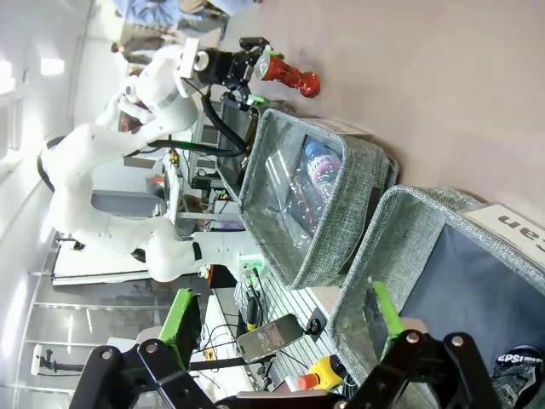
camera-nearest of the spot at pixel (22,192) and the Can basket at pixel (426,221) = The Can basket at pixel (426,221).
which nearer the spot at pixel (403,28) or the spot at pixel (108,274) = The spot at pixel (403,28).
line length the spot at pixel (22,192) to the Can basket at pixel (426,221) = 4.03 m.
